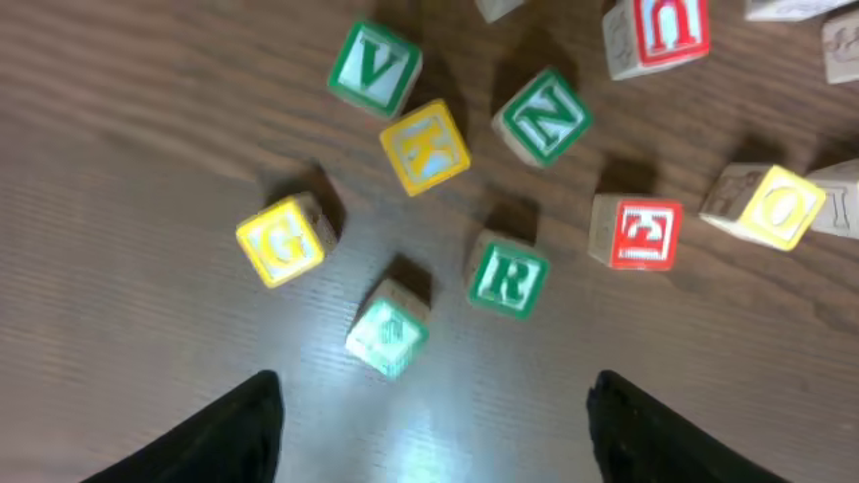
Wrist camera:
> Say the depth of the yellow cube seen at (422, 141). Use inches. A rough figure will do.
Close to 7 in.
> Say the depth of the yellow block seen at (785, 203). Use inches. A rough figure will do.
Close to 8 in.
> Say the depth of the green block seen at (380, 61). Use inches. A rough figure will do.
Close to 7 in.
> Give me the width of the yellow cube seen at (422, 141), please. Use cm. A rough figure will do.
roughly 3 cm
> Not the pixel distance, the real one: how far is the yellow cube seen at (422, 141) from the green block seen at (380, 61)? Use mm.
36 mm
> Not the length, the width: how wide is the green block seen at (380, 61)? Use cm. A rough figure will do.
3 cm or so.
